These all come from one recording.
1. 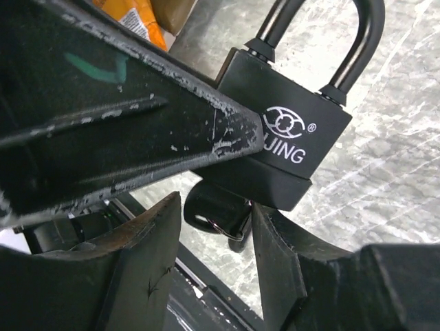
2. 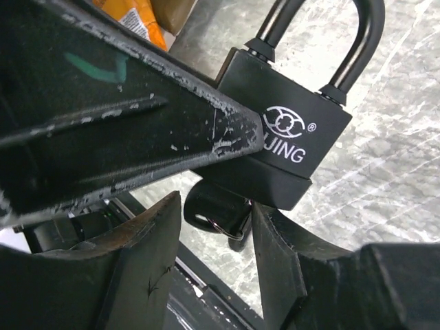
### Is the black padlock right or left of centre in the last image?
Right.

